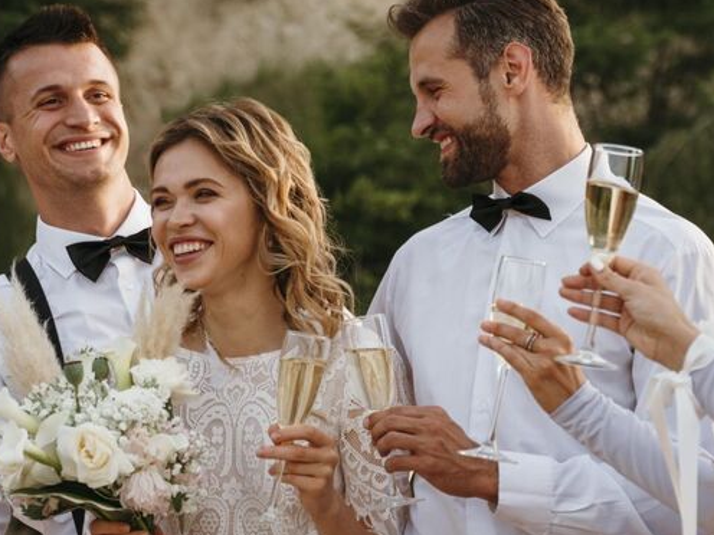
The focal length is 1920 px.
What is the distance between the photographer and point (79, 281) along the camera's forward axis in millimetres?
5036

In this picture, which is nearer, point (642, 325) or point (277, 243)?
point (642, 325)

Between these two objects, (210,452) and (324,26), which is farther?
(324,26)

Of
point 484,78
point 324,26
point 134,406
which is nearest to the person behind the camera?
point 134,406

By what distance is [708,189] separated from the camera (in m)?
14.9

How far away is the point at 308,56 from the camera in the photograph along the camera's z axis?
2165 centimetres

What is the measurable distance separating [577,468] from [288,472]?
2.34 ft

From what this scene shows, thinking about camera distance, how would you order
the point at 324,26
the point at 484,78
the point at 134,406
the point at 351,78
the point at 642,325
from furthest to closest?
the point at 324,26
the point at 351,78
the point at 484,78
the point at 134,406
the point at 642,325

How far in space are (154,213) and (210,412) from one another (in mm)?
502

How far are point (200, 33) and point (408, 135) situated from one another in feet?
17.3

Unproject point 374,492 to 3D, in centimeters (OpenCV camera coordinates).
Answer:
(4, 51, 434)

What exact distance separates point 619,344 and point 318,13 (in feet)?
59.9

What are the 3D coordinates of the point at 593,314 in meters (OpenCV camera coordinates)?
(0.42, 0.08, 3.37)

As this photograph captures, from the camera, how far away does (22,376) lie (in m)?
4.21

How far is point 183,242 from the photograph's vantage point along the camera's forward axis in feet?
14.7

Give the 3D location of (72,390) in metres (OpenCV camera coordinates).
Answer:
(-0.58, 0.25, 4.02)

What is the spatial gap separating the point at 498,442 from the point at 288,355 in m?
0.87

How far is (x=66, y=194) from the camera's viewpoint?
5.23 m

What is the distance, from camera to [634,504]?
436 cm

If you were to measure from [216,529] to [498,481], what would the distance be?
657 millimetres

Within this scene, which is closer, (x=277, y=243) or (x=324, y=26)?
(x=277, y=243)

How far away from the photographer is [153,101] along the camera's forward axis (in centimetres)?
2086

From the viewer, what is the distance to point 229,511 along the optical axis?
14.4ft
